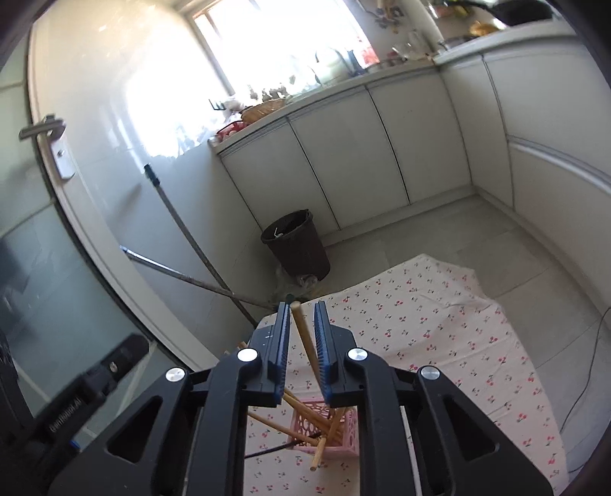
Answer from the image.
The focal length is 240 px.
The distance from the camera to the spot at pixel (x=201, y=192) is 35.2 in.
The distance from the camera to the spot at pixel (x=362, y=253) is 45.2 in.
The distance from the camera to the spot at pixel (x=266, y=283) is 45.0 in.
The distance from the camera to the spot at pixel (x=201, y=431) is 1.7 in.
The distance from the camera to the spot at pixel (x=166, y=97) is 30.4 in.
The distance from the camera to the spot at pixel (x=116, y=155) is 19.9 in.
